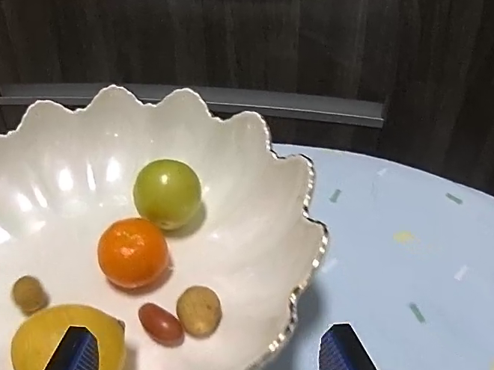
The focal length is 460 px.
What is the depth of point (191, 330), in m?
0.26
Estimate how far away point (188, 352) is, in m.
0.26
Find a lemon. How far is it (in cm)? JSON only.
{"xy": [33, 344], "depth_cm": 21.0}
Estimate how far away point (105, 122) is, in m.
0.36
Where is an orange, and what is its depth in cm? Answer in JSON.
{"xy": [132, 250], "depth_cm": 27.8}
